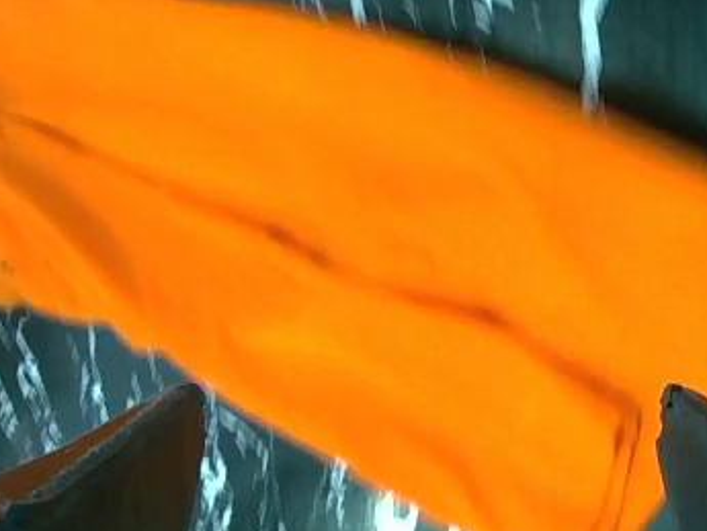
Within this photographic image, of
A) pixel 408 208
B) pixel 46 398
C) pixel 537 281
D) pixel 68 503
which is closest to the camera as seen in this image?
pixel 68 503

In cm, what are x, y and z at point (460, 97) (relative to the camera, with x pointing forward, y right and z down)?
(27.6, 3.7, -5.7)

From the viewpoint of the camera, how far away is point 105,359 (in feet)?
1.599

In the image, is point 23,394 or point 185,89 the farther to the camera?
point 23,394

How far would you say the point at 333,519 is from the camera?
40.8 centimetres

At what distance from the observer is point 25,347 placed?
1.774 ft

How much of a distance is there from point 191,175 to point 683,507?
0.299 metres

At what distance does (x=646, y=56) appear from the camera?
0.806 ft

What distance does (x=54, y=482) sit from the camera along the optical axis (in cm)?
10.1

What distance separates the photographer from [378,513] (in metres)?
0.386

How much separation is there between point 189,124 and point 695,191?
22.5 cm

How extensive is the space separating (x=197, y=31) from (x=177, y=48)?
0.015 metres

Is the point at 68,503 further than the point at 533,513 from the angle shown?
No

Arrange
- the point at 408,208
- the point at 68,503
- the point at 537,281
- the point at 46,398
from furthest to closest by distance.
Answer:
the point at 46,398 → the point at 408,208 → the point at 537,281 → the point at 68,503

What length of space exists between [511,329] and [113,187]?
0.703ft

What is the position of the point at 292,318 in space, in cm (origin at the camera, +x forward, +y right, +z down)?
(35.1, -2.6, 2.3)

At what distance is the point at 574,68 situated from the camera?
26.1cm

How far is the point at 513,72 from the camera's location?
0.902ft

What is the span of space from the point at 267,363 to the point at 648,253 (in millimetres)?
174

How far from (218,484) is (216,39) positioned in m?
0.248

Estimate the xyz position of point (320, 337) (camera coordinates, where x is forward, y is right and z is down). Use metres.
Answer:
(0.349, -0.013, 0.031)

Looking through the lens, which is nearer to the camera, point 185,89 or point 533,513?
point 533,513

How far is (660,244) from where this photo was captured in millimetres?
255
